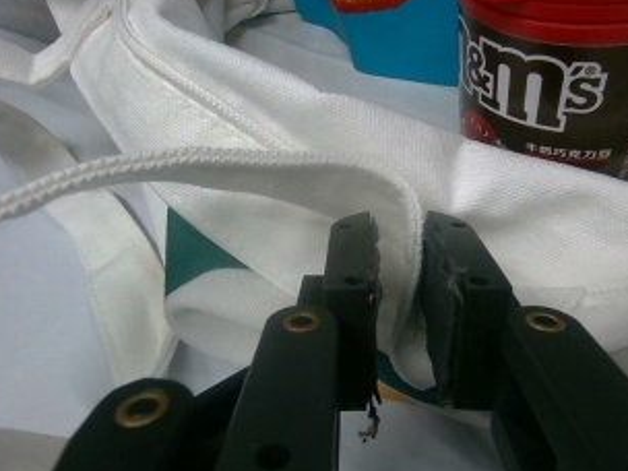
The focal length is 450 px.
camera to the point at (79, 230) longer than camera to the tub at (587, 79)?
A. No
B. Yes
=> B
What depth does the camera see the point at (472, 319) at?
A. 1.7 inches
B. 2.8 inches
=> B
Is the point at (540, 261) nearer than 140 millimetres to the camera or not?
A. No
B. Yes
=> B
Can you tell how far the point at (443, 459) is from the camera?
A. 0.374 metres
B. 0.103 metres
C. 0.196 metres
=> B
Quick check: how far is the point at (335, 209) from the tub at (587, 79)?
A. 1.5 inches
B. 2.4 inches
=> B
